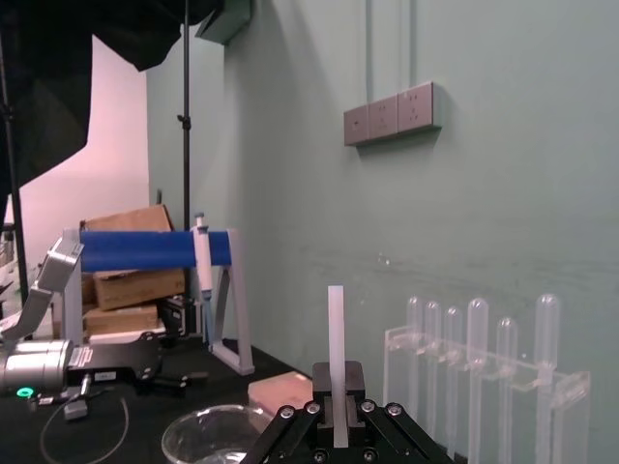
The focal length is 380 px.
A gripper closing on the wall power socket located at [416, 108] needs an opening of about 90 mm.
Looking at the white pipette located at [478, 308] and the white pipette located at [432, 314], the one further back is the white pipette located at [432, 314].
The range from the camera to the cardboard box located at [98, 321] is 1709 mm.
